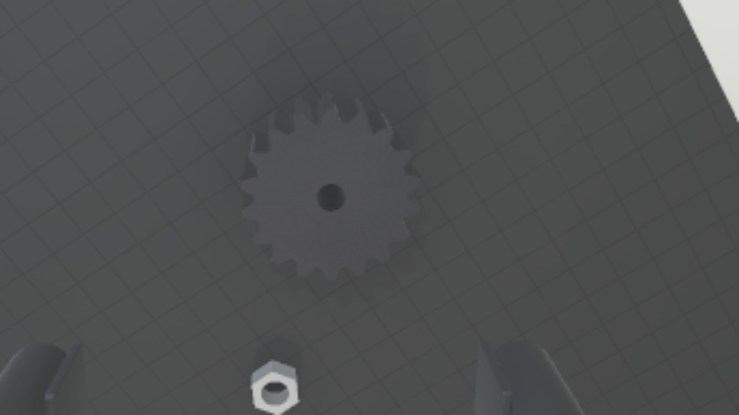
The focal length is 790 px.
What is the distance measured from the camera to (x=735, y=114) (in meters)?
0.22

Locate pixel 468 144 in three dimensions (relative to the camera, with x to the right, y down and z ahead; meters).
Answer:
(0.026, -0.017, 0.216)

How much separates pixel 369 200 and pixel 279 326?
0.181ft

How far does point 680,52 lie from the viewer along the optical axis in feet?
0.70

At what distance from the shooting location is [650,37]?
8.32 inches

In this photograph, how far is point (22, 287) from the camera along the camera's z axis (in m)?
0.22

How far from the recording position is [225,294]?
8.78 inches

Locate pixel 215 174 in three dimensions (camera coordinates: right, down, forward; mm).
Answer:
(-42, -9, 211)

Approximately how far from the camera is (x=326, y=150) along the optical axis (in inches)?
7.51

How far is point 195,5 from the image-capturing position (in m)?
0.20

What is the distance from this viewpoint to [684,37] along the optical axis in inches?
8.36

